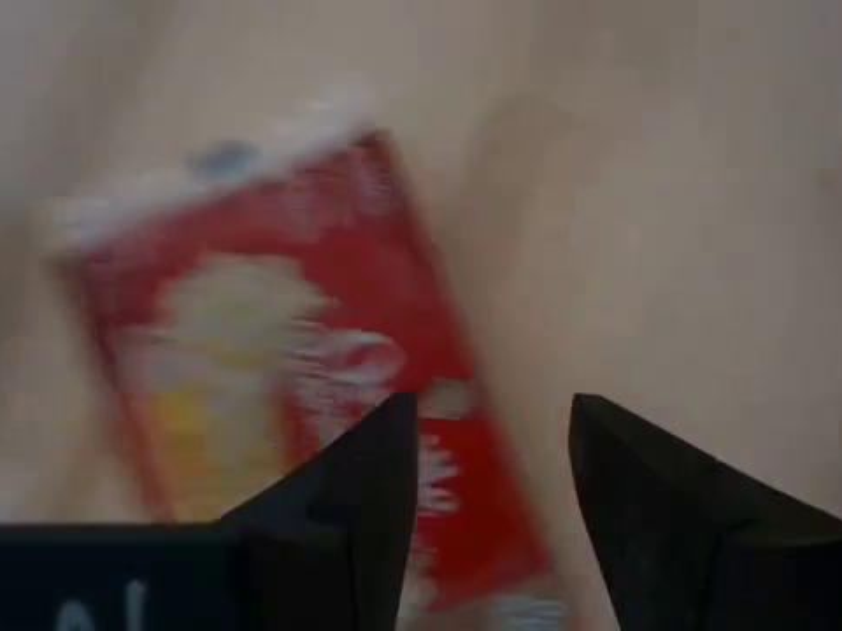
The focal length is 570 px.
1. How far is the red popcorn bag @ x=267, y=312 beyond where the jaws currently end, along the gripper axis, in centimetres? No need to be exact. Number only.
6
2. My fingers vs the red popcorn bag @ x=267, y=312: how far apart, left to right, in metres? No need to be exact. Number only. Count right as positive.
-0.06
